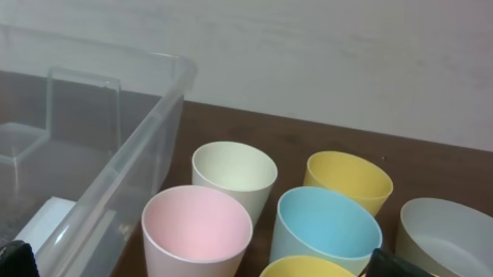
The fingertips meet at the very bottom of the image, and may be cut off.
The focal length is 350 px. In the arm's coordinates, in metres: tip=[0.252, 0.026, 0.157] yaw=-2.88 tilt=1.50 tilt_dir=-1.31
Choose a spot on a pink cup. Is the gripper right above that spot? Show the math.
Pink cup: pixel (197, 228)
Going straight down, the gripper lands: below the image
Offset right in the image ~ 0.009 m
Offset up in the image ~ 0.150 m
Image right, in the arm's axes = (cos(yaw), sin(yaw)) = (cos(-2.88), sin(-2.88)) = (-0.966, -0.259)
Image up, in the arm's axes = (-sin(yaw), cos(yaw)) = (0.259, -0.966)
Move = offset right * image right + offset up * image up = 0.009 * (-0.966, -0.259) + 0.150 * (0.259, -0.966) = (0.030, -0.147) m
Goal = tip + move = (0.252, 0.026) + (0.030, -0.147) = (0.282, -0.121) m
Length of the move = sqrt(0.030**2 + (-0.147)**2) = 0.150 m
Lined up (within 0.02 m)? 0.150 >= 0.02, so no
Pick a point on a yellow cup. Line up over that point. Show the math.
Yellow cup: pixel (340, 172)
Going straight down, the gripper lands: below the image
Offset right in the image ~ 0.153 m
Offset up in the image ~ 0.231 m
Image right, in the arm's axes = (cos(yaw), sin(yaw)) = (cos(-2.88), sin(-2.88)) = (-0.966, -0.259)
Image up, in the arm's axes = (-sin(yaw), cos(yaw)) = (0.259, -0.966)
Move = offset right * image right + offset up * image up = 0.153 * (-0.966, -0.259) + 0.231 * (0.259, -0.966) = (-0.088, -0.263) m
Goal = tip + move = (0.252, 0.026) + (-0.088, -0.263) = (0.164, -0.237) m
Length of the move = sqrt((-0.088)**2 + (-0.263)**2) = 0.277 m
Already lined up (within 0.02 m)? 0.277 >= 0.02, so no
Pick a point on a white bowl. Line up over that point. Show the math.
White bowl: pixel (456, 241)
Going straight down, the gripper lands: below the image
Offset right in the image ~ 0.288 m
Offset up in the image ~ 0.207 m
Image right, in the arm's axes = (cos(yaw), sin(yaw)) = (cos(-2.88), sin(-2.88)) = (-0.966, -0.259)
Image up, in the arm's axes = (-sin(yaw), cos(yaw)) = (0.259, -0.966)
Move = offset right * image right + offset up * image up = 0.288 * (-0.966, -0.259) + 0.207 * (0.259, -0.966) = (-0.225, -0.275) m
Goal = tip + move = (0.252, 0.026) + (-0.225, -0.275) = (0.027, -0.249) m
Length of the move = sqrt((-0.225)**2 + (-0.275)**2) = 0.355 m
Already lined up (within 0.02 m)? 0.355 >= 0.02, so no
